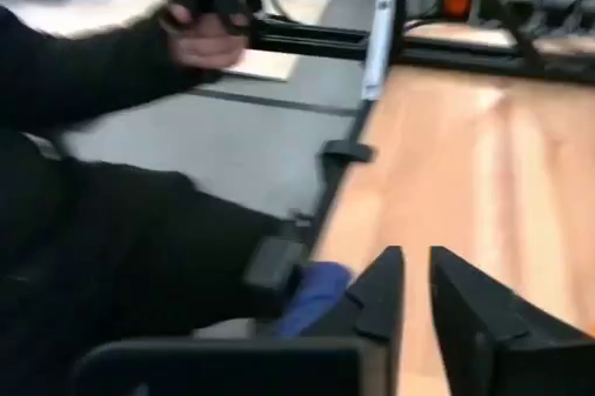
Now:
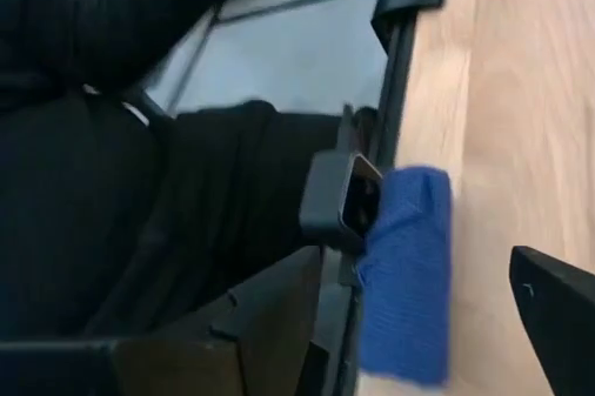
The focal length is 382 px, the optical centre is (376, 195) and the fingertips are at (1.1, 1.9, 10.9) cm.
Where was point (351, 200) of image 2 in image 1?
[289, 274]
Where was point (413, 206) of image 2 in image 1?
[330, 287]
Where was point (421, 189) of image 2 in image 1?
[335, 280]
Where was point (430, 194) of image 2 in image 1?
[343, 282]
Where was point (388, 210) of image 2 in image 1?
[312, 287]
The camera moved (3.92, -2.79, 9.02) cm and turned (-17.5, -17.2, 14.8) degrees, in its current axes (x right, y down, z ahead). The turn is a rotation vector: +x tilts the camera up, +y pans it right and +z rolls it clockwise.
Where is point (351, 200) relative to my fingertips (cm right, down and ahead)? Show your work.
Same point in image 1: (289, 274)
Lens distortion: small
Without the rotation = (289, 274) rotated by (17.5, 17.2, -14.8) degrees = (413, 160)
Disparity in x = 413 − 351 = 62 px
Pixels from centre = 413 − 376 = 37 px
Depth = (focal length × move right − pixels from centre × move ahead) ÷ disparity = (382 × 3.92 − 37 × 9.02) ÷ 62 = (1497.44 − 333.74) ÷ 62 = 1163.7 ÷ 62 = 18.8 cm
Right of the camera = (x − centre x) × depth ÷ focal length = (351 − 376) × 18.8 ÷ 382 = -1.2 cm
Down from the camera = (y − centre y) × depth ÷ focal length = (200 − 195) × 18.8 ÷ 382 = 0.2 cm
Offset = (right, down, depth) − fingertips = (-1.2, 0.2, 18.8) − (1.1, 1.9, 10.9) = (-2.3, -1.7, 7.9) cm
Would closing now pinch that exact spot? no
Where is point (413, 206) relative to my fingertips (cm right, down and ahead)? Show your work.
Same point in image 1: (330, 287)
Lens distortion: small
Without the rotation = (330, 287) rotated by (17.5, 17.2, -14.8) degrees = (455, 163)
Disparity in y = 163 − 206 = -43 px
Pixels from centre = 163 − 195 = -32 px
Depth = (focal length × move down − pixels from centre × move ahead) ÷ disparity = (382 × (-2.79) − (-32) × 9.02) ÷ (-43) = (-1065.78 − (-288.64)) ÷ (-43) = -777.14 ÷ (-43) = 18.1 cm
Right of the camera = (x − centre x) × depth ÷ focal length = (413 − 376) × 18.1 ÷ 382 = 1.8 cm
Down from the camera = (y − centre y) × depth ÷ focal length = (206 − 195) × 18.1 ÷ 382 = 0.5 cm
Offset = (right, down, depth) − fingertips = (1.8, 0.5, 18.1) − (1.1, 1.9, 10.9) = (0.7, -1.4, 7.2) cm
Would closing now pinch that exact spot? no
